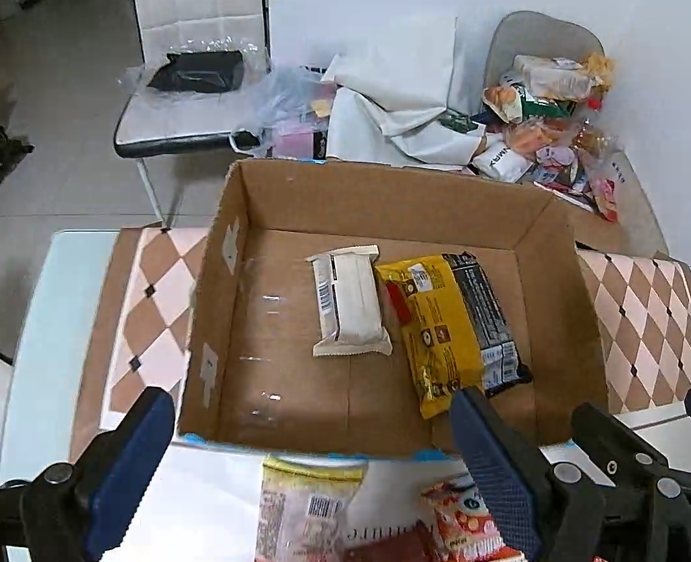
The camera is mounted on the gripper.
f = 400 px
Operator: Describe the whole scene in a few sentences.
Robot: An open cardboard box sits on a table with a diamond-patterned covering, holding a white packet and a yellow and black packet. More packets lie in front of the box, between dark gripper fingers. Behind it are a white chair with a black package on it and a pile of assorted packaged goods.
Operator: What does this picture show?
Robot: It shows a cardboard box on a table with two packets in it, more packaged items around it, and gripper fingers at the lower edge.
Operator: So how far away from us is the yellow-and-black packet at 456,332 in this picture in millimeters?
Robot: Maybe 352 mm.
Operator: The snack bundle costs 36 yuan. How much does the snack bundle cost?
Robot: The snack bundle costs 36 yuan.
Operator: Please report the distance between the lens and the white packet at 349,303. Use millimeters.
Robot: I'd say 362 mm.
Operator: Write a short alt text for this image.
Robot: A robot gripper's view of an open cardboard box with two packets inside.
